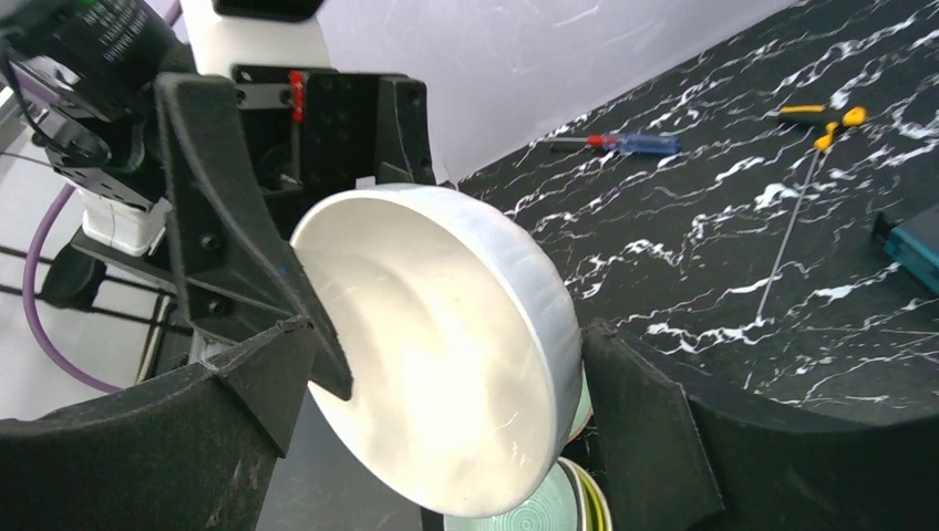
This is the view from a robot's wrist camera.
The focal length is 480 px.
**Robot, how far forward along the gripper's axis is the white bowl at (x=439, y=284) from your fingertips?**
Estimated 1.2 in.

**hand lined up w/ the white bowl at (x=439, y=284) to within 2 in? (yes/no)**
Yes.

